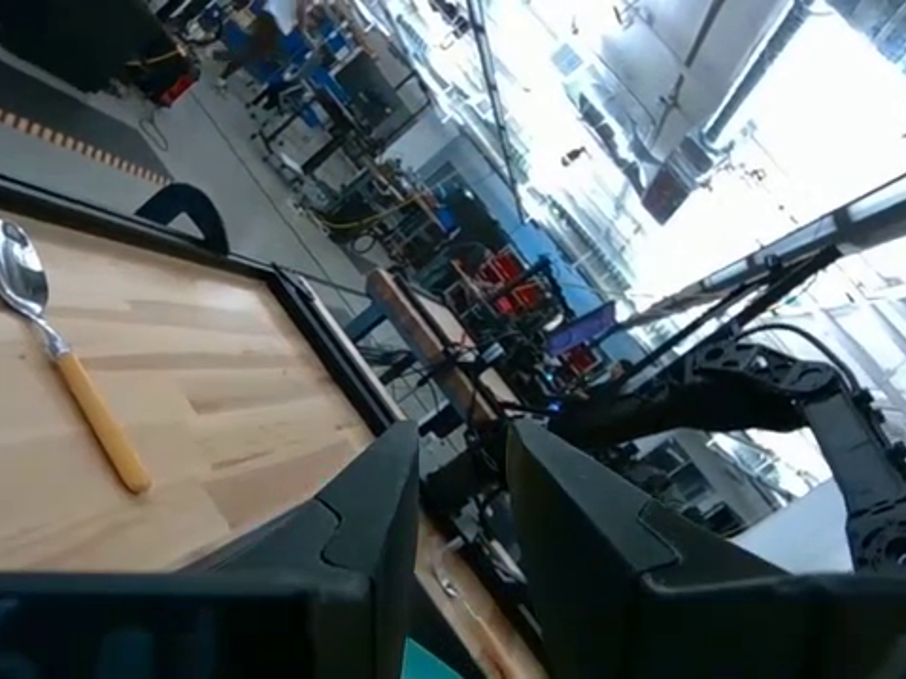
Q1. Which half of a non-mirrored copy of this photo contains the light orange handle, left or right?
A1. left

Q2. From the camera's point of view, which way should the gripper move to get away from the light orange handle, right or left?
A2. right

